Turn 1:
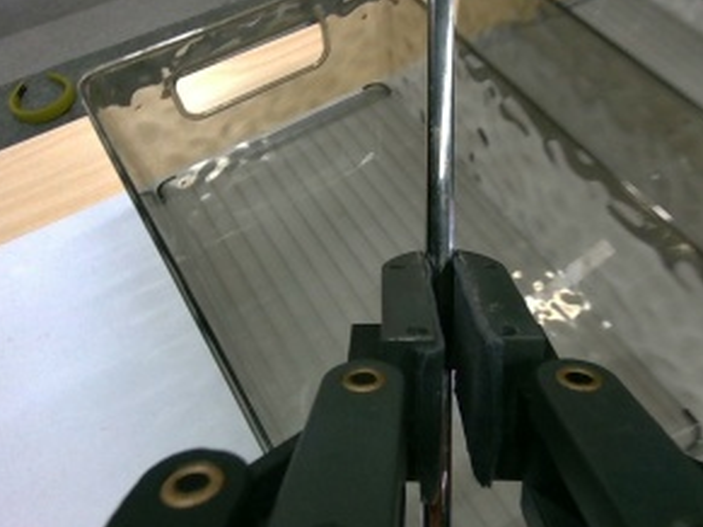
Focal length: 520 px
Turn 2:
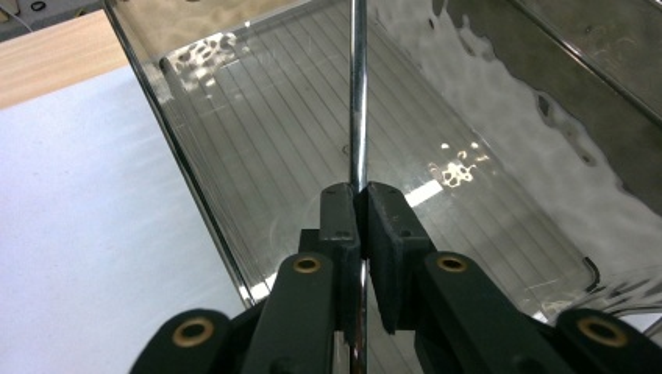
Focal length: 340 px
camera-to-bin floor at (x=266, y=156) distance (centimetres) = 19.8
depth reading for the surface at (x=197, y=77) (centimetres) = 22.4
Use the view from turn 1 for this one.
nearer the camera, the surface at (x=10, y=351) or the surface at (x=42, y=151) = surface at (x=10, y=351)
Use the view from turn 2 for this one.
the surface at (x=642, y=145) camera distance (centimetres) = 12.6
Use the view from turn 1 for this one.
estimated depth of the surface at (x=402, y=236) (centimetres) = 26.7
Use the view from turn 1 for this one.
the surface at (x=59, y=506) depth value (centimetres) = 21.9
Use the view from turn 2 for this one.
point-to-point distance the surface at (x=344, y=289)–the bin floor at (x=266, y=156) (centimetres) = 13.6
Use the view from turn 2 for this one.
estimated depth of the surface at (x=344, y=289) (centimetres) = 7.4
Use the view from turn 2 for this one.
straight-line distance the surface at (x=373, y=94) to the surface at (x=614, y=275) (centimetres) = 15.9
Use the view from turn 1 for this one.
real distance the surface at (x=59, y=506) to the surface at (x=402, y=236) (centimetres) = 18.7
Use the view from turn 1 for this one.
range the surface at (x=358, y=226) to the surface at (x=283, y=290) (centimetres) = 5.1
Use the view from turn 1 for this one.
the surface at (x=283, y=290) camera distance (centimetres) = 25.6
